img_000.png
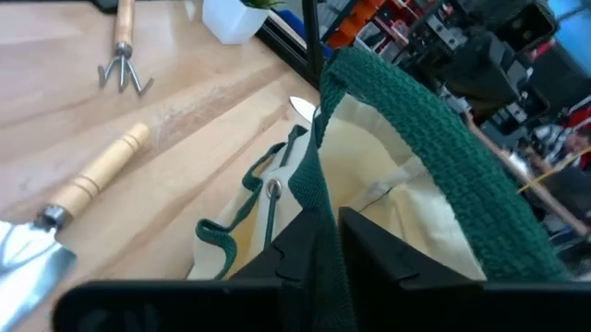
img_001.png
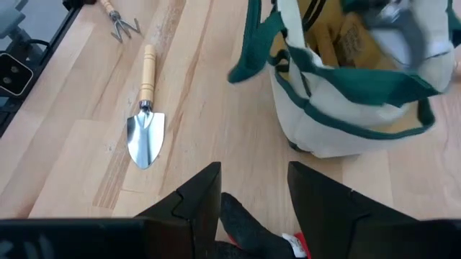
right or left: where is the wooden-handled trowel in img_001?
left

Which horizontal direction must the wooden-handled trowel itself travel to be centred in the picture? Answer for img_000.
right

